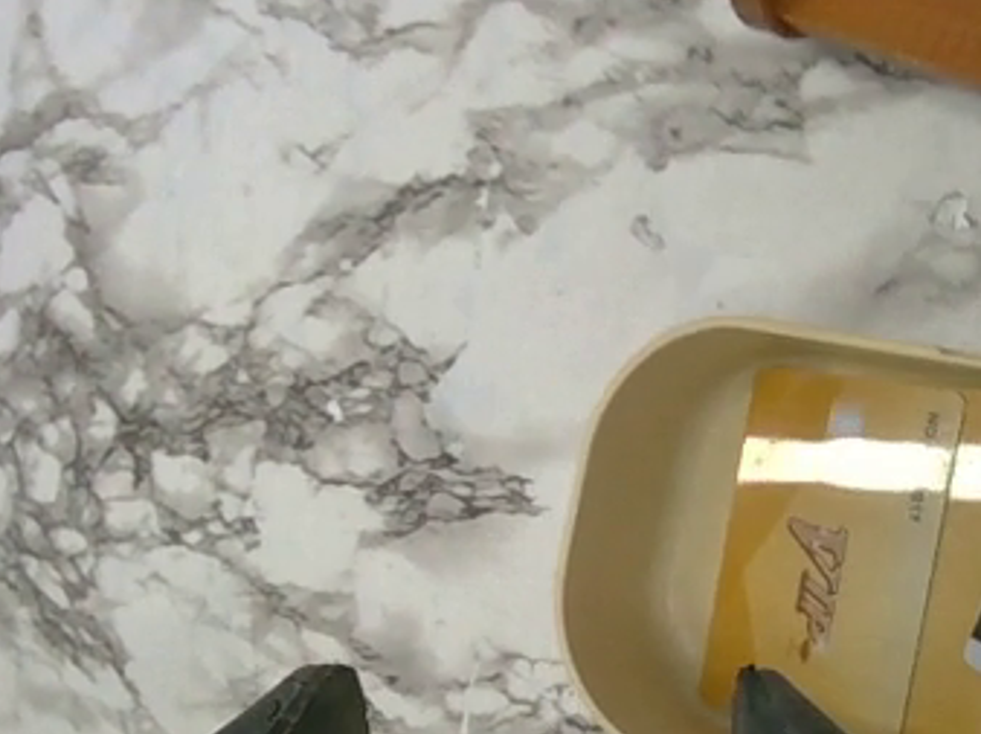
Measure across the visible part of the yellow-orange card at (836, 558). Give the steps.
True size ≈ 5.1 cm
Endpoints: (727, 538), (929, 576)
Size in pixels = √((929 - 727)² + (576 - 538)²) = 206 px
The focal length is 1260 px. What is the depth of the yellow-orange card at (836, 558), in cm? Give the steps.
Depth = focal length · true size / size in pixels = 1260 · 5.1 / 206 = 31.2 cm
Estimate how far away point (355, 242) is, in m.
0.410
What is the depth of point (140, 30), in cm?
48.4
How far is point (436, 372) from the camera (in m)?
0.387
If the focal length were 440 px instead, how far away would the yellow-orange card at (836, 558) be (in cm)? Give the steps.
Depth = focal length · true size / size in pixels = 440 · 5.1 / 206 = 10.9 cm
